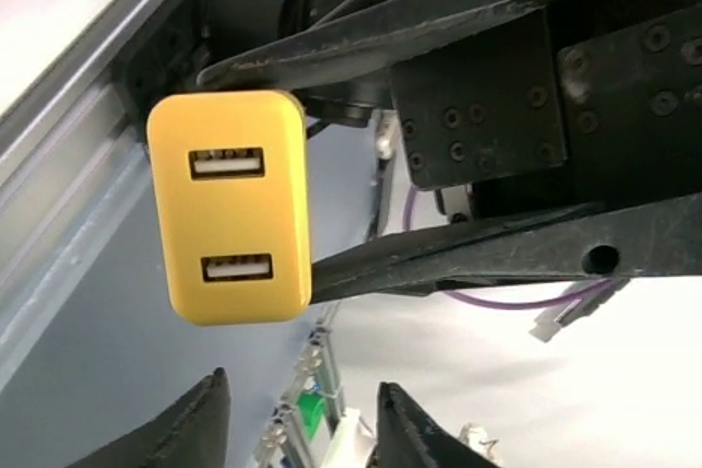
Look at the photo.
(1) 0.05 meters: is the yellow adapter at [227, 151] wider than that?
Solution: No.
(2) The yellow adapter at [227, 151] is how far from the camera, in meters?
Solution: I'd estimate 0.101 meters.
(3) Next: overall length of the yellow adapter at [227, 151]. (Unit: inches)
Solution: close to 1.6 inches
